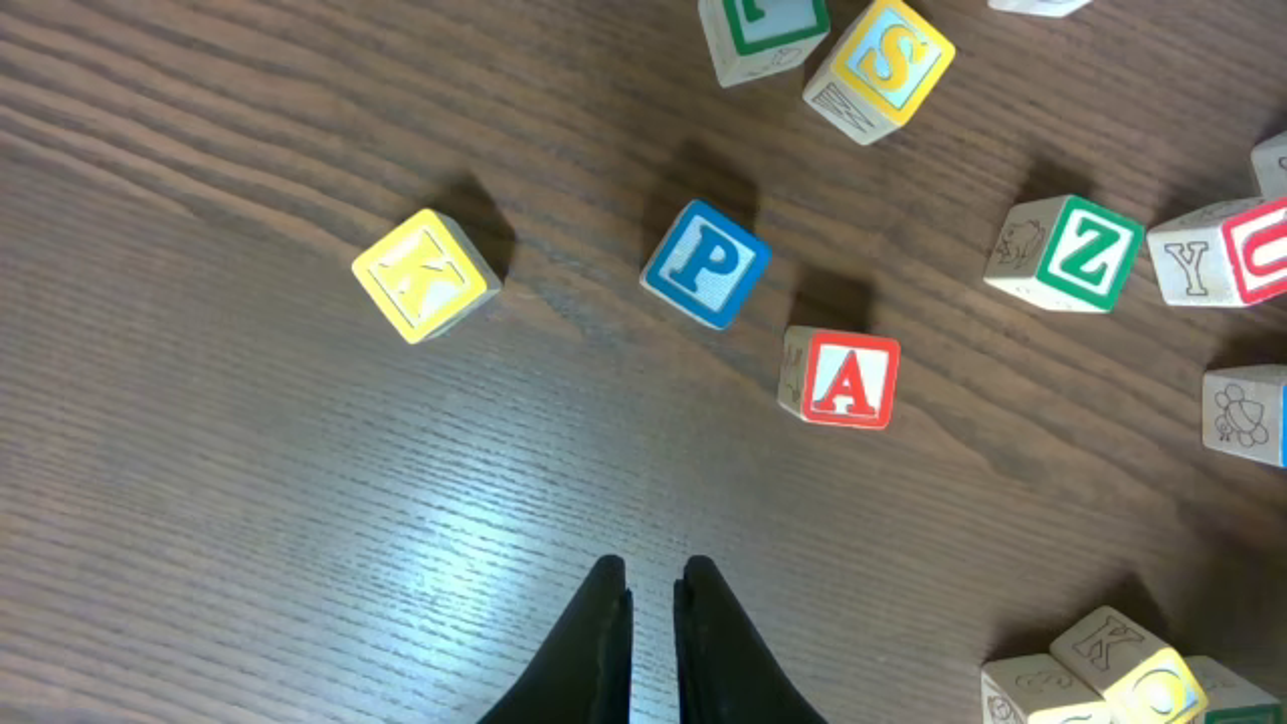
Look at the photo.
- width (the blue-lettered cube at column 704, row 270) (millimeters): 31
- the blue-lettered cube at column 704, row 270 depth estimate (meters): 0.200
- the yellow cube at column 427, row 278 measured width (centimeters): 3.3
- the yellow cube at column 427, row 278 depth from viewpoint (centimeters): 19.4
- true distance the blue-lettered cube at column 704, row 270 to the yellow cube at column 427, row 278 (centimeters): 8.3
